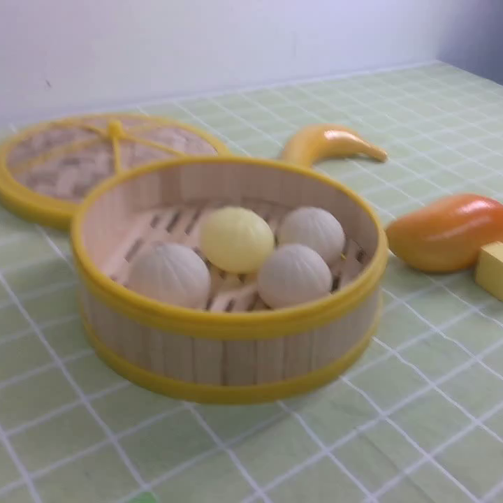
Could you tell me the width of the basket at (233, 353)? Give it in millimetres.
Roughly 190 mm
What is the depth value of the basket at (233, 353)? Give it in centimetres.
Roughly 37.9 cm
